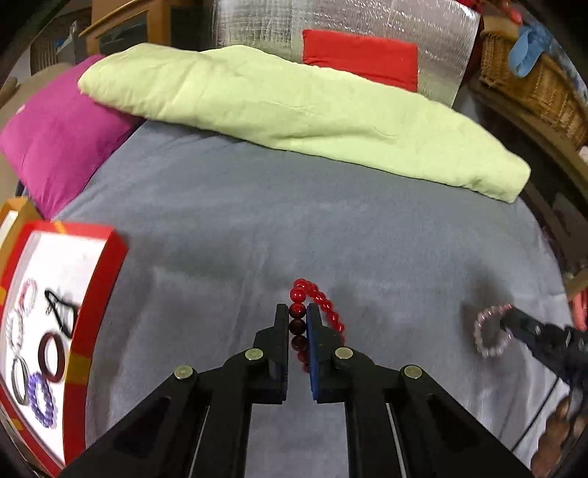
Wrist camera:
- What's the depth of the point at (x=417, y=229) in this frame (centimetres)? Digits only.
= 22.3
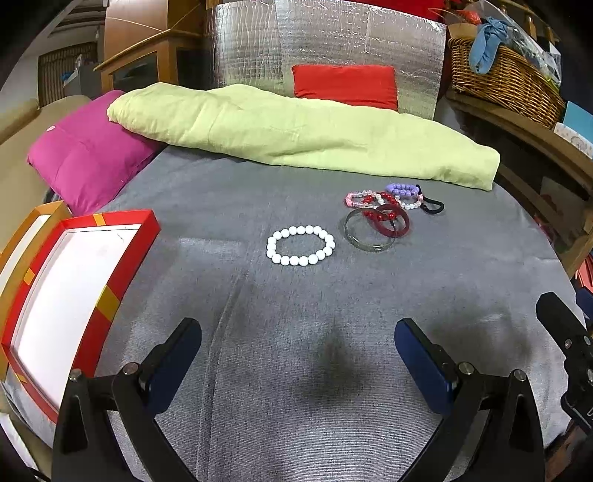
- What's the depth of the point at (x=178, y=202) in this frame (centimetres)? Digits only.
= 30.3
